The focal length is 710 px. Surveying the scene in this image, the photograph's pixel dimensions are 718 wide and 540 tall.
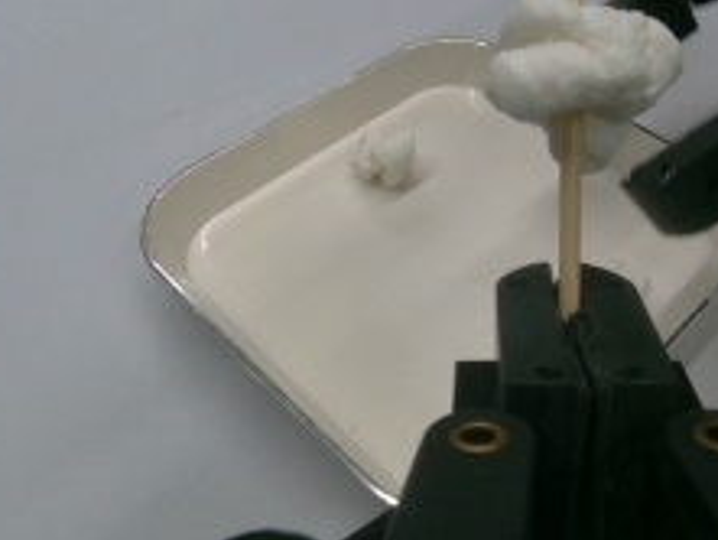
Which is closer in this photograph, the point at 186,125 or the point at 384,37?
the point at 186,125

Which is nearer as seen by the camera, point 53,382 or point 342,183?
point 53,382

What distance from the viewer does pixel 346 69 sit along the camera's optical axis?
11.77 inches

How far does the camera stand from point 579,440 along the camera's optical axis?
75 mm

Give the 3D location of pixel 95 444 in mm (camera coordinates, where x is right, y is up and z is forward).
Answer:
(-69, -47, 203)

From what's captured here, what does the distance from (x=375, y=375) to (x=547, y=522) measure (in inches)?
5.06

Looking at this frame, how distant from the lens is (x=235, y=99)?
29.2 centimetres

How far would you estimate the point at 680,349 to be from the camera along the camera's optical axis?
19.7 cm

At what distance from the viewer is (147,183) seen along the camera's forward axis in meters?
0.266

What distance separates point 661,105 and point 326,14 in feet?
0.505

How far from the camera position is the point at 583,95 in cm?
8.8

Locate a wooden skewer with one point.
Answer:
[573, 235]

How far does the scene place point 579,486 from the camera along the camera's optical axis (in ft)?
0.250

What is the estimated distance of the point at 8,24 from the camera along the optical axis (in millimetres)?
338

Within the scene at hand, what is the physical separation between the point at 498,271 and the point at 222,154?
9.9 cm

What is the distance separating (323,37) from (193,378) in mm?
170

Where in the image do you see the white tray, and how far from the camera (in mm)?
[225, 170], 246 mm

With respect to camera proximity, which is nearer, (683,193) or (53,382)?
(683,193)

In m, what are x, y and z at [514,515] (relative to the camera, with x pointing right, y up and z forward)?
(0.013, -0.021, 0.059)
